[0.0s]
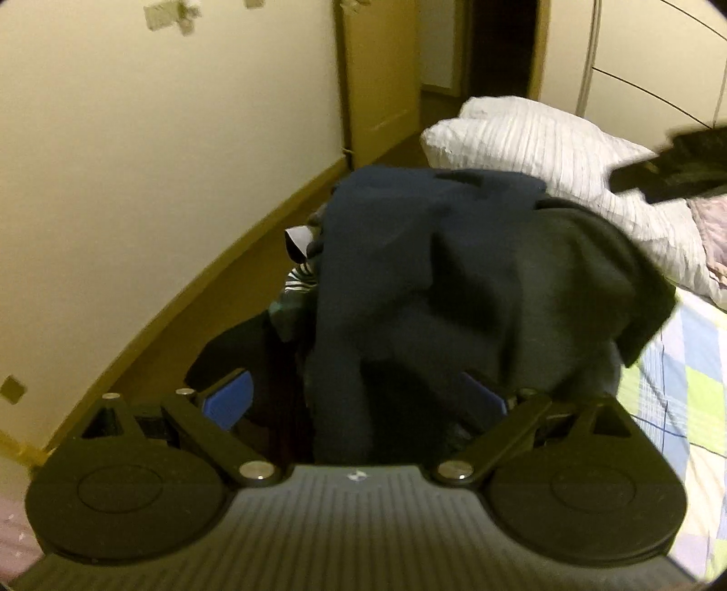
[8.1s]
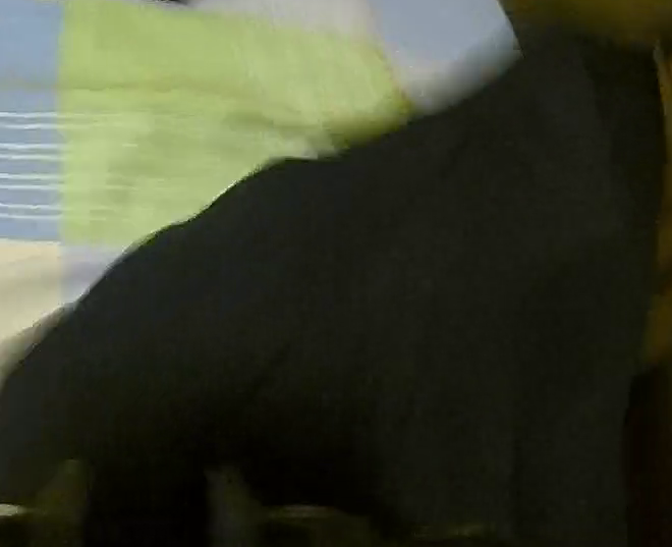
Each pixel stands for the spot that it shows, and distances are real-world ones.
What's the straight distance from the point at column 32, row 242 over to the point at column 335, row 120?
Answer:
168mm
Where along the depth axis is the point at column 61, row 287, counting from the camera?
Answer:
294mm
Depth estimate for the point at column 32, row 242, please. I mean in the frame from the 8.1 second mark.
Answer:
297mm
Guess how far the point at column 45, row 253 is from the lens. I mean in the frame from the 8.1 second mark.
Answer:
298mm
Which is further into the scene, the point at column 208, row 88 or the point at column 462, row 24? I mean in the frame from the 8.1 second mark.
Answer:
The point at column 462, row 24
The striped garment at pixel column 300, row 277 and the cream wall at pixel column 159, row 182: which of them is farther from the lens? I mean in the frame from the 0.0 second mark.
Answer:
The cream wall
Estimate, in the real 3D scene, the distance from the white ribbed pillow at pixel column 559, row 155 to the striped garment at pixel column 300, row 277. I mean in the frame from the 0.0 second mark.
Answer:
668mm
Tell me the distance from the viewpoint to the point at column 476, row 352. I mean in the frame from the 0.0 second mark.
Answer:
184mm
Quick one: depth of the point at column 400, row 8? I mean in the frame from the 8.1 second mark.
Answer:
449mm
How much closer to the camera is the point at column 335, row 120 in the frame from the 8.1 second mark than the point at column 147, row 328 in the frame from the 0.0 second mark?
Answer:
718mm
